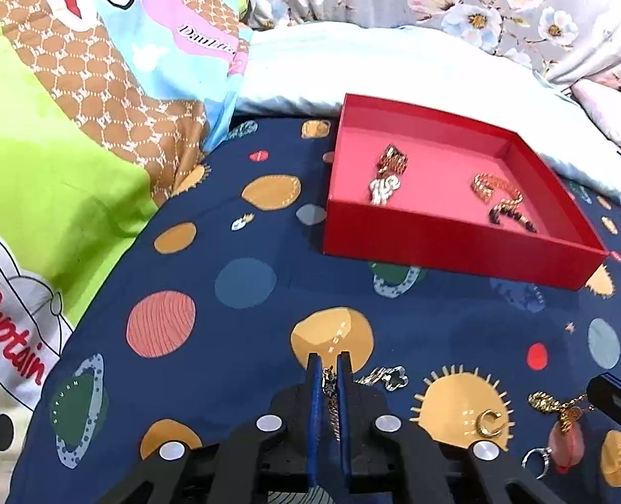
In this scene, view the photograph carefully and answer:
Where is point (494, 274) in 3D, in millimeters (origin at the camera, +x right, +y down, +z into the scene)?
(143, 15, 216)

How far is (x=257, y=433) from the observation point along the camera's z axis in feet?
0.214

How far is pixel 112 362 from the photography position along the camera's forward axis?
0.159 metres

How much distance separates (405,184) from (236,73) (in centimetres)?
30.7

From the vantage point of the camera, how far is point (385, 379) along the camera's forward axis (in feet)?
0.536

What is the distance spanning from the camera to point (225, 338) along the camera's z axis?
17.7 cm

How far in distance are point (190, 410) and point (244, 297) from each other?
8.0cm

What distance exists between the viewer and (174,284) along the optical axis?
0.204 meters

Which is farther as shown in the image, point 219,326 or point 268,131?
point 268,131

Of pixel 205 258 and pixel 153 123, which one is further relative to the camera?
pixel 153 123

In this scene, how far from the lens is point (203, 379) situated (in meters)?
0.158

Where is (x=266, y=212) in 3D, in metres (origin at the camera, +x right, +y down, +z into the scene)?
(-0.037, -0.033, 0.261)

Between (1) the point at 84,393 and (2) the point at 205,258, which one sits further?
(2) the point at 205,258

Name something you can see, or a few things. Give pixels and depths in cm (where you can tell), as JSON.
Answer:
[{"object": "colourful cartoon blanket", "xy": [46, 162]}, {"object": "clover charm", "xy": [393, 376], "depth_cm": 16.5}, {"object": "small silver ring", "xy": [537, 460]}, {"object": "gold ear cuff", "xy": [489, 422], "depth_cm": 14.3}, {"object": "red tray", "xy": [452, 242], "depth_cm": 20.0}]

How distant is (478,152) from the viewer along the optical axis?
380mm

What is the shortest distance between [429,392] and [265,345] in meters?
0.099

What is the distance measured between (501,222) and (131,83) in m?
0.432

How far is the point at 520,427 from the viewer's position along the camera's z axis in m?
0.138
